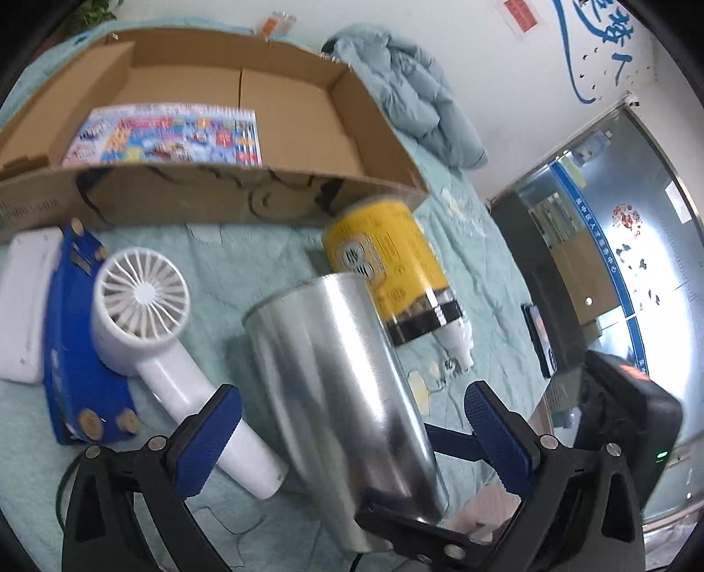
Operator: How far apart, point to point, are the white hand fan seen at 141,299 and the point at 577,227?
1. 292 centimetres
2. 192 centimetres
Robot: 1
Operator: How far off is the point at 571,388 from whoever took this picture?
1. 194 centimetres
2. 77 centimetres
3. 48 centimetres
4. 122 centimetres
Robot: 1
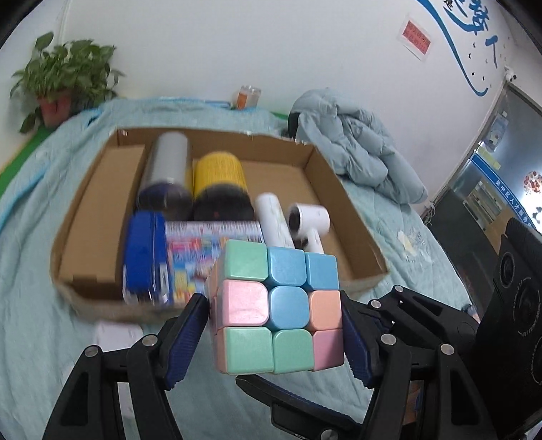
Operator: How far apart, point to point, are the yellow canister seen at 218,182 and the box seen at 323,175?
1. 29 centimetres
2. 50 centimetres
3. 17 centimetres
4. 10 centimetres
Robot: 1
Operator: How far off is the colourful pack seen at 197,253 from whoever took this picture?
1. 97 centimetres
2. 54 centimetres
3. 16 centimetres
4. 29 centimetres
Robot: 4
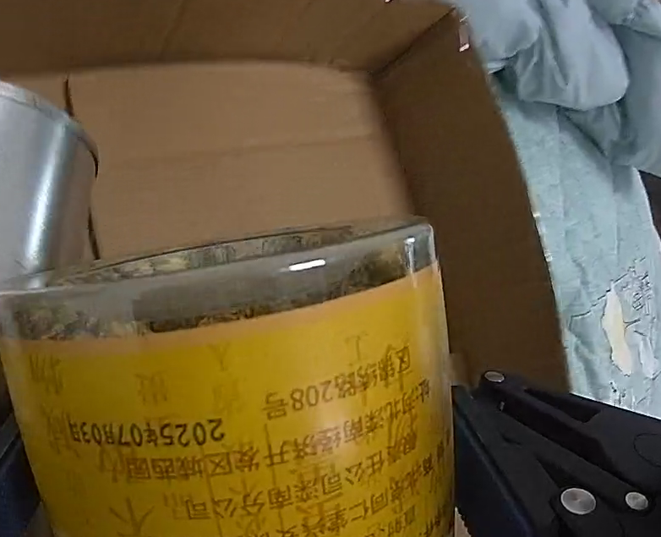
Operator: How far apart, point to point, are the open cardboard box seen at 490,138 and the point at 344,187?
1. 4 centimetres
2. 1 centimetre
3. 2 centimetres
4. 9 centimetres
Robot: 4
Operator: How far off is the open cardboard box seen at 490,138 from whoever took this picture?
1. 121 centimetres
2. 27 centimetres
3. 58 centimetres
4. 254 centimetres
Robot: 2
